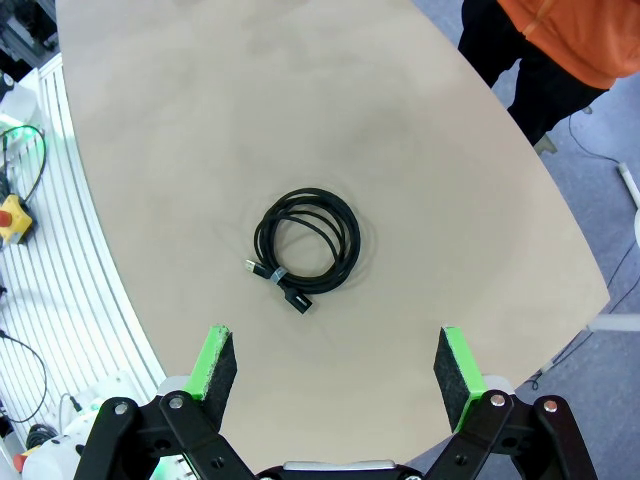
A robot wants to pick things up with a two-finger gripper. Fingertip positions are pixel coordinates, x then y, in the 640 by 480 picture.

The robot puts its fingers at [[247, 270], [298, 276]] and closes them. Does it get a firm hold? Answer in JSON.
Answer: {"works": false, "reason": "off_balance"}

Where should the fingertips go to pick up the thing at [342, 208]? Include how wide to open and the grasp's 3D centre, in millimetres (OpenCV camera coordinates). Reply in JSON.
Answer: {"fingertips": [[301, 240], [346, 193]], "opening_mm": 82, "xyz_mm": [3, -38, 447]}

